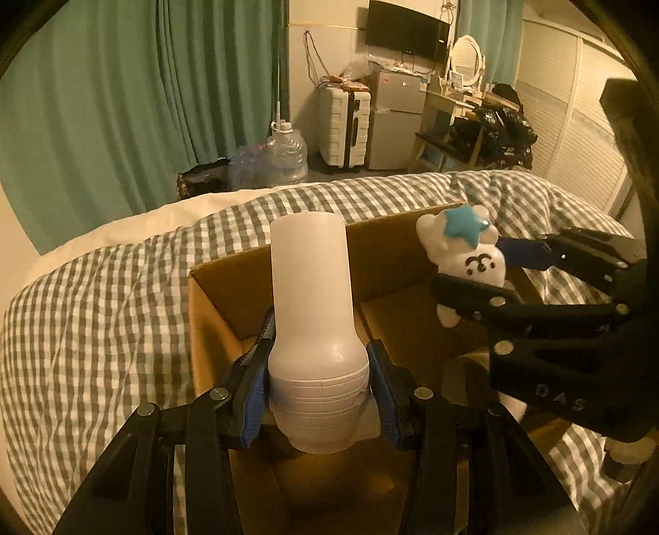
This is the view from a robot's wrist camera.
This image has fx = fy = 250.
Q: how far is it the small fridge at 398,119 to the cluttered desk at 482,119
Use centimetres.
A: 73.1 cm
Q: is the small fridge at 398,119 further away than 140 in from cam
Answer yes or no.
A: no
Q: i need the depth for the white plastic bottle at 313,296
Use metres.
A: 0.093 m
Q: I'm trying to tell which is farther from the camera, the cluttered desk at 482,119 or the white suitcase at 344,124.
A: the white suitcase
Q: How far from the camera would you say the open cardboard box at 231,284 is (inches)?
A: 6.2 in
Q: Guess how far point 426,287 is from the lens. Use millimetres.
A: 254 mm
